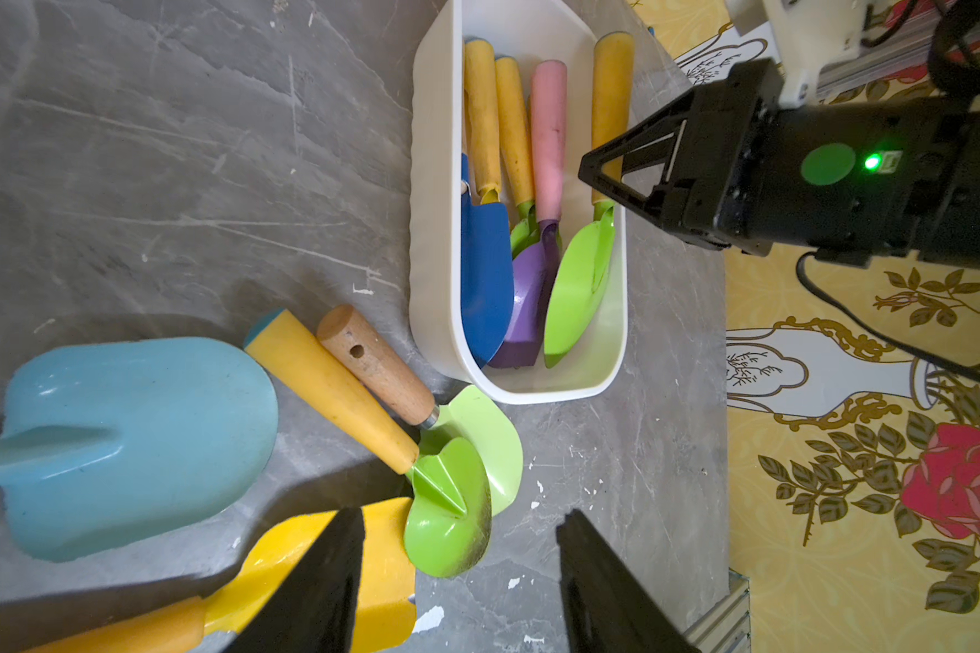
<question>Knock the wood-handled trowel near column 379, row 366 into the green shovel near column 575, row 291: which way does the green shovel near column 575, row 291 go on camera, right or left?
(A) left (B) right</question>
<answer>B</answer>
<question>If the yellow shovel near column 385, row 544 and the green shovel near column 575, row 291 were packed in a box in reverse order from how the photo shows them, which side would the yellow shovel near column 385, row 544 be on, left or right?
(A) left (B) right</question>
<answer>B</answer>
